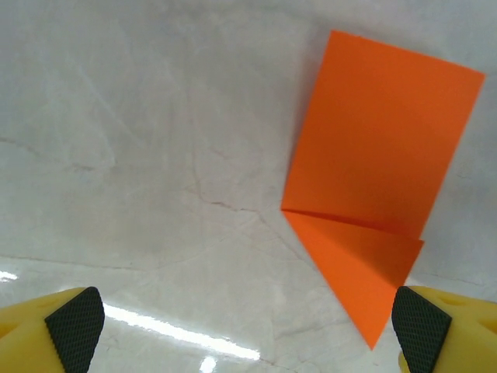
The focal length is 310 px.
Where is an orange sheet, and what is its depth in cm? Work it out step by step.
Location: (389, 112)
Endpoints: (325, 277), (409, 51)
Span in the image = √((409 − 325)² + (277 − 51)²) = 241 px
Actual span ≈ 15.9 cm
Depth = focal length × actual span / span in the image = 310 × 15.9 / 241 = 20.5 cm
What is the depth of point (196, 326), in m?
0.178
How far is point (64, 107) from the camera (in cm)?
14.4
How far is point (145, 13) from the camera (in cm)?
15.1
